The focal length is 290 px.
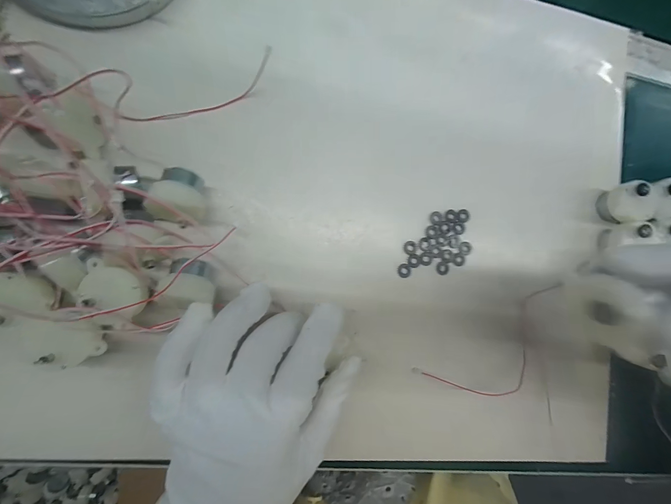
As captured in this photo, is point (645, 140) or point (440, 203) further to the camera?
point (645, 140)

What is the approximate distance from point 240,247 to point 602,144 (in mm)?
317

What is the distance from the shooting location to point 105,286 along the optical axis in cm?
16.6

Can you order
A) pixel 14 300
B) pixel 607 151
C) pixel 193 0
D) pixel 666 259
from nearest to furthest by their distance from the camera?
pixel 666 259
pixel 14 300
pixel 193 0
pixel 607 151

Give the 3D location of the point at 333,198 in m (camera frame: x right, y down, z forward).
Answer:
(-0.001, -0.040, 0.221)

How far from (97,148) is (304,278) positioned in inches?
6.06

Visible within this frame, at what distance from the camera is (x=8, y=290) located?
0.508 feet

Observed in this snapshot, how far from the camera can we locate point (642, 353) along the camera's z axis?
0.129m

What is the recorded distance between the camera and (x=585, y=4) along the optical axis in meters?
0.675

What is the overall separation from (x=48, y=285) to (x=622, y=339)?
0.289 meters

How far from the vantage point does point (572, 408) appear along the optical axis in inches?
9.51

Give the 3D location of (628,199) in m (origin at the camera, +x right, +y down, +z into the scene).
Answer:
(0.231, -0.041, 0.231)

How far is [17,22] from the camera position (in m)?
0.182

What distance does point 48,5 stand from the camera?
0.184m

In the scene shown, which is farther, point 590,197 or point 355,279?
point 590,197

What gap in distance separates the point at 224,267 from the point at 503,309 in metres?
0.218

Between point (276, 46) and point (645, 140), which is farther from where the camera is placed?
point (645, 140)

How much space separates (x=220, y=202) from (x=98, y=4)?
149mm

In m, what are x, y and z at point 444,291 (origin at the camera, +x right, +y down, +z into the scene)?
(0.085, 0.031, 0.229)

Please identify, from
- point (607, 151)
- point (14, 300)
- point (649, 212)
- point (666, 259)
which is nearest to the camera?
point (666, 259)

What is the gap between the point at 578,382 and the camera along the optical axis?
24.3cm

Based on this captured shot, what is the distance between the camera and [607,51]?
0.259 metres

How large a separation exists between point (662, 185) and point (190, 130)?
1.202ft
